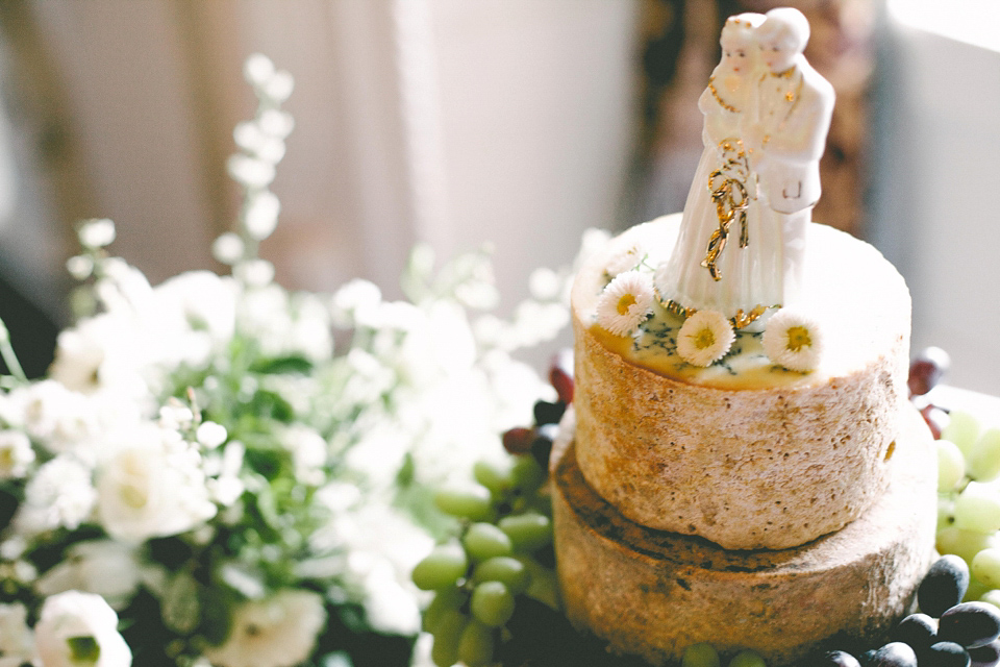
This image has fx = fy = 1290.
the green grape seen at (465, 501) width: 1.6cm
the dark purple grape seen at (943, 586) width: 1.6cm
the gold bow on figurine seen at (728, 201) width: 1.4cm
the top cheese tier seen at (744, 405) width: 13.0cm
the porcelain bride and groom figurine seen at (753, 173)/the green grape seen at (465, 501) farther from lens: the green grape
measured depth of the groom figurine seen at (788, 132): 45.3cm
